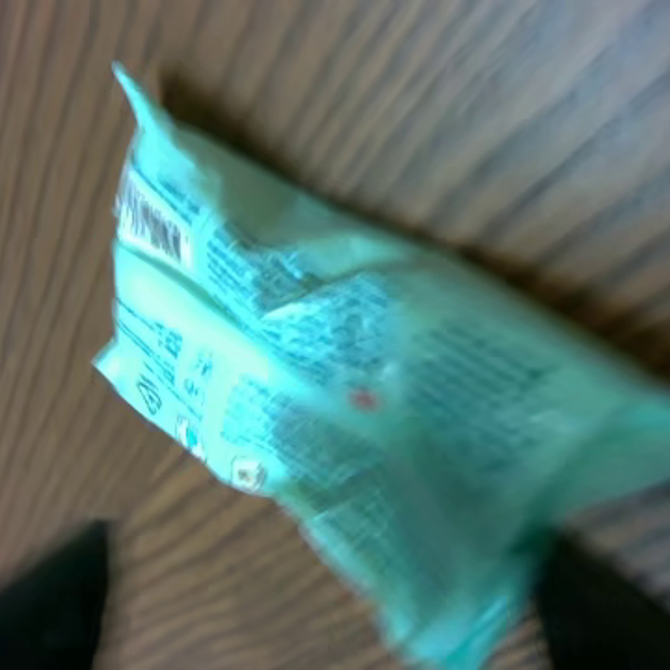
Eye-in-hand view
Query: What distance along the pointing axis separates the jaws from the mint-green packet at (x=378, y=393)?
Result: 0.8 in
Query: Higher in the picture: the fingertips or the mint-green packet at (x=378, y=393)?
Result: the mint-green packet at (x=378, y=393)
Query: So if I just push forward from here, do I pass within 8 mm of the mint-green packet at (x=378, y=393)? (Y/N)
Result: N
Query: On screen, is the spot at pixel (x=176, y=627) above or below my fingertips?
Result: below
